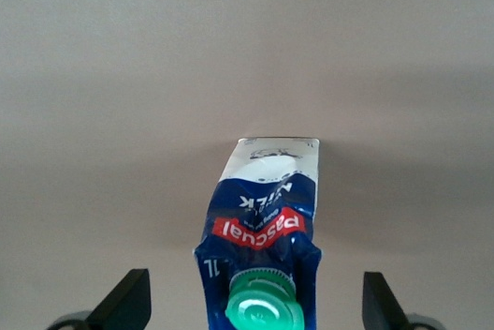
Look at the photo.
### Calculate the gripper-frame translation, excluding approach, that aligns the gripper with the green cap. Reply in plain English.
Roughly 0.1 inches right and 0.3 inches down.

